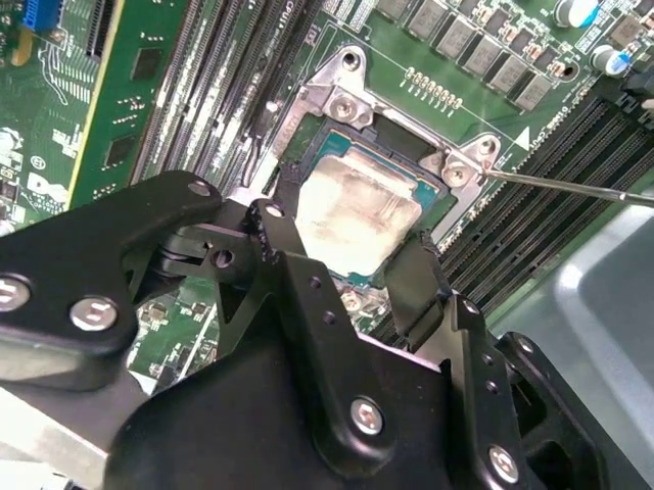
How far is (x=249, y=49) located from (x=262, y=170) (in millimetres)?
41

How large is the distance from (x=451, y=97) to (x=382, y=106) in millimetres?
23

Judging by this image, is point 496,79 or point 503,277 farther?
point 503,277

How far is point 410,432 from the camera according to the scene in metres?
0.072

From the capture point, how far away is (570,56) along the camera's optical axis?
12.4cm

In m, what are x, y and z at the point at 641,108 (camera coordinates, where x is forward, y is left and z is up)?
(0.122, -0.096, 0.041)

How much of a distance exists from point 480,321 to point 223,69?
110 millimetres

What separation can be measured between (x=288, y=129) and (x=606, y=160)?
0.368 feet

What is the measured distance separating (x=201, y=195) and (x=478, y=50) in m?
0.091

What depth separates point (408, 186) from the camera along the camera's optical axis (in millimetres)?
144

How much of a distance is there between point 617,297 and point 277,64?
5.71 inches

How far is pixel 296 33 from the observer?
0.122 meters

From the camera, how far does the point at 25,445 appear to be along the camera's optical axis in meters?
0.056

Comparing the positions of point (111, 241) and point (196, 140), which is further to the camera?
point (196, 140)

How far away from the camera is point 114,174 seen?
13.3 cm

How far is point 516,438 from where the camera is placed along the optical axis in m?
0.074

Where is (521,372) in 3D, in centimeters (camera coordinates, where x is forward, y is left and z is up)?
(10.3, -5.0, -3.3)

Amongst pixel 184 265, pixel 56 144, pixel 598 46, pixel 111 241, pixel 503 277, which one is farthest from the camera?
pixel 503 277

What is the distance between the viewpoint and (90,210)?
0.255 ft

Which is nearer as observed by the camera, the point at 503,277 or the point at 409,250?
the point at 409,250

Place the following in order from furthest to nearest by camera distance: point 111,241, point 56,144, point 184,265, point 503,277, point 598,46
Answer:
point 503,277, point 56,144, point 598,46, point 184,265, point 111,241

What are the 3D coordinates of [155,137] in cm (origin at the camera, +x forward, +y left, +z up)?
(13.9, 5.8, 3.7)

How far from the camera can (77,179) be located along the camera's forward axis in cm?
11.5
